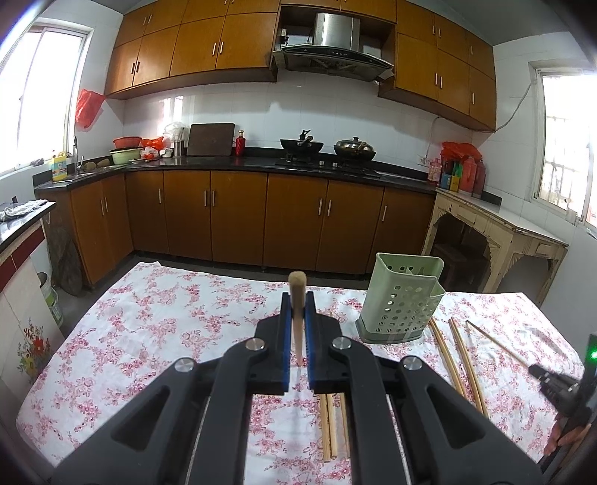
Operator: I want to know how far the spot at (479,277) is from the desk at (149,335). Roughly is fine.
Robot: 1.70 metres
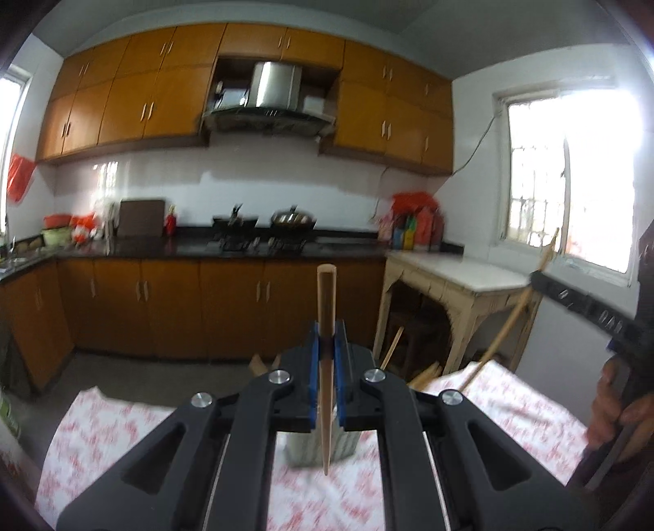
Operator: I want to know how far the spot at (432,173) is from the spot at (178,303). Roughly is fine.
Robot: 2.28 metres
